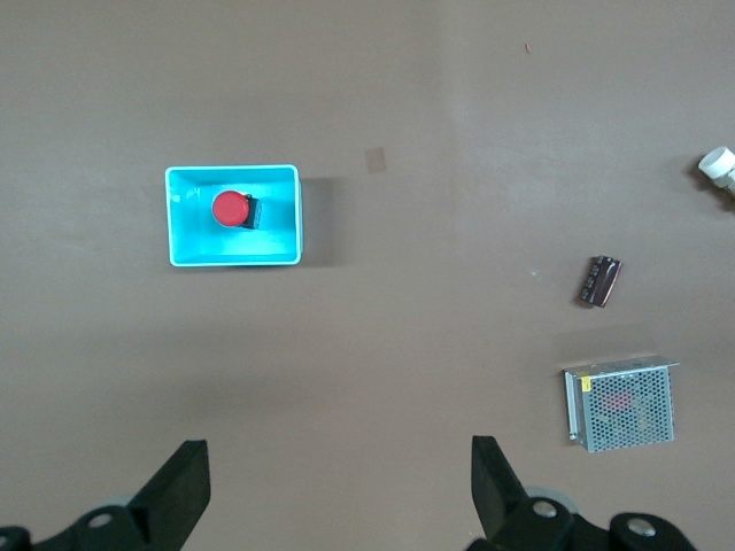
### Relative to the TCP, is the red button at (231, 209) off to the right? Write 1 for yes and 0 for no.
0

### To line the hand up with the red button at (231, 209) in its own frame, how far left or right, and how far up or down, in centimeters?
left: 13.8 centimeters; up: 11.0 centimeters

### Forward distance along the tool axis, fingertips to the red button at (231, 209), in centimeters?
31.7 centimeters

